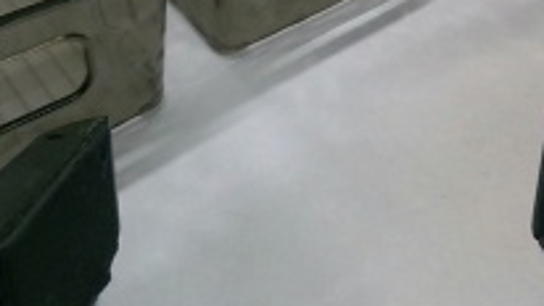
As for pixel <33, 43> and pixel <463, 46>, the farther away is pixel <463, 46>.
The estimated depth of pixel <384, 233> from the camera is 22.1 centimeters.
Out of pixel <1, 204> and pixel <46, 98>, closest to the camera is pixel <1, 204>.
